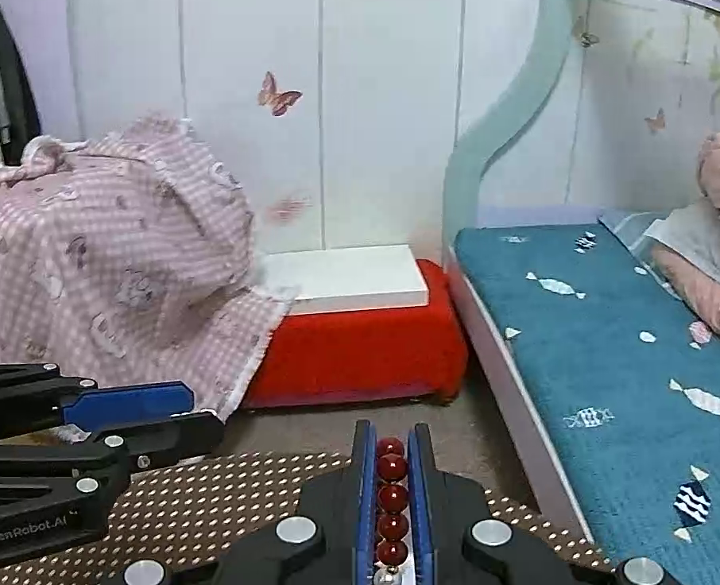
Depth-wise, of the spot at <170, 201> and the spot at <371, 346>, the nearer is the spot at <170, 201>.
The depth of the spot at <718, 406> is 30.7 in.
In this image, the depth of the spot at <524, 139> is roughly 55.2 in.
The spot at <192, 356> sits 45.1 in from the camera.
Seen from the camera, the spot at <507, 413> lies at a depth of 40.0 in.
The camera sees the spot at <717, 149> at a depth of 40.5 in.
